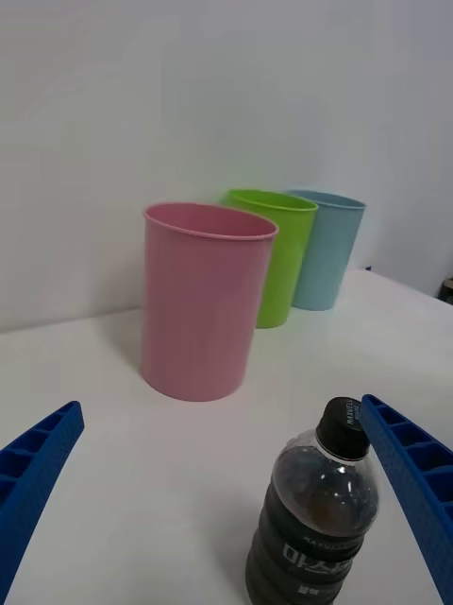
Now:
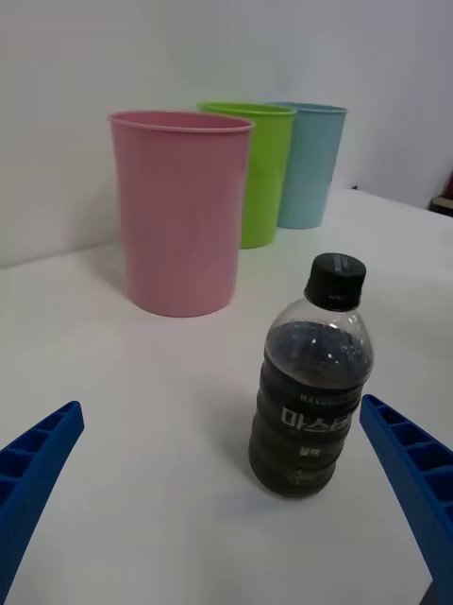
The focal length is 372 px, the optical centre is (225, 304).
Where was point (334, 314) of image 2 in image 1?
[342, 461]
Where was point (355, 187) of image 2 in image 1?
[369, 268]
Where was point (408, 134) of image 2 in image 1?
[423, 222]
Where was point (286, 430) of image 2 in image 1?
[286, 566]
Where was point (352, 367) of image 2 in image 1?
[357, 515]
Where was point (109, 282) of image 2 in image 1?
[124, 353]
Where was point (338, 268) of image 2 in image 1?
[350, 420]
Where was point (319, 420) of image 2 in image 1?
[320, 562]
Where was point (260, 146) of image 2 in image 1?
[281, 237]
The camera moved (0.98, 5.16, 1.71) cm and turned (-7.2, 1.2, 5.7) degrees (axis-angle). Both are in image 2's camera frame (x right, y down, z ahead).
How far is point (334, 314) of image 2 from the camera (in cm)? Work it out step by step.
Same point in image 1: (342, 461)
Lens distortion: small
Corrected for the turn = (342, 461) rotated by (7.2, -1.2, -5.7) degrees = (341, 396)
Parallax in y = 396 - 314 = 82 px
Pixels from centre = 396 - 304 = 92 px
Depth = (focal length * move down - pixels from centre * move ahead) / parallax = (372 * 5.16 - 92 * 1.71) / 82 = (1919.52 - 157.32) / 82 = 1762.2 / 82 = 21.5 cm
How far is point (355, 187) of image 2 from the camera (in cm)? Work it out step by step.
Same point in image 1: (369, 268)
Lens distortion: small
Corrected for the turn = (369, 268) rotated by (7.2, -1.2, -5.7) degrees = (357, 206)
Parallax in y = 206 - 187 = 19 px
Pixels from centre = 206 - 304 = -98 px
Depth = (focal length * move down - pixels from centre * move ahead) / parallax = (372 * 5.16 - (-98) * 1.71) / 19 = (1919.52 - (-167.58)) / 19 = 2087.1 / 19 = 109.8 cm
